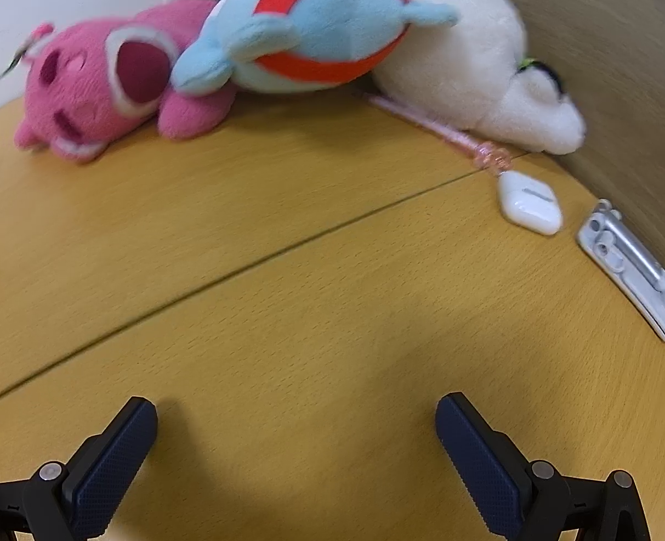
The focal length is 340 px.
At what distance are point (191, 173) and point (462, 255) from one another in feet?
0.54

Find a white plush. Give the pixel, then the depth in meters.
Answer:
[475, 62], 0.187 meters

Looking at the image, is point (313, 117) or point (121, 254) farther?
point (313, 117)

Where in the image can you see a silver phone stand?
(634,270)

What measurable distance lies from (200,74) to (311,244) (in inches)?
5.28

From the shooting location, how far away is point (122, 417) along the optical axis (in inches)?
3.10

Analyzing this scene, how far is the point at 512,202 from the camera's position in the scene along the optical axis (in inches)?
7.11

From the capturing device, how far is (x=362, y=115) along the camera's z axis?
0.26 m

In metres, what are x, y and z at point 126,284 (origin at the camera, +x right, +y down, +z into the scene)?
(-0.095, 0.005, 0.135)

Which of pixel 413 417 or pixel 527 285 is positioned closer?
pixel 413 417

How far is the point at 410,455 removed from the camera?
101mm

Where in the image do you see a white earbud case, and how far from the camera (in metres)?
(530, 204), 0.177 metres

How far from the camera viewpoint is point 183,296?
13.5cm

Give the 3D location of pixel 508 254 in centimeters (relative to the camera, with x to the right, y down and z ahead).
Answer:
(9.7, -1.0, 16.9)

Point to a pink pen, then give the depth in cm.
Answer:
(436,127), 24.5 cm

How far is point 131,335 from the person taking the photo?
12.0 cm

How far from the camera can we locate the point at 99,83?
6.46 inches

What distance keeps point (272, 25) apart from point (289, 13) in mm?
12

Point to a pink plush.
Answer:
[102,78]

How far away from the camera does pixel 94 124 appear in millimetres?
185

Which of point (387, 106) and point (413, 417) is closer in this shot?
point (413, 417)

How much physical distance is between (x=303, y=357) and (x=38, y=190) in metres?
0.25
